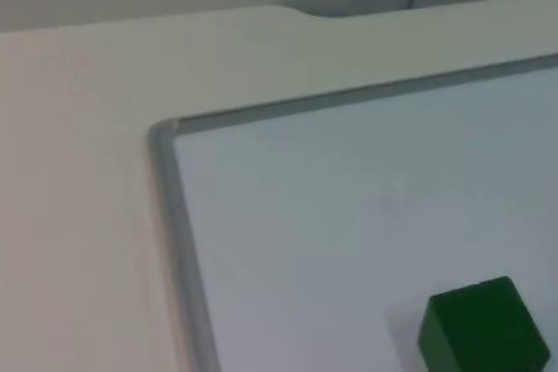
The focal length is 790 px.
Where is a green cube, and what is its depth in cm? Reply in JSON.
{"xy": [486, 354], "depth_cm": 39.9}
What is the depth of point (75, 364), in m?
0.43
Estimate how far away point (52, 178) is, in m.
0.52
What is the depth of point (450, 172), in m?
0.55
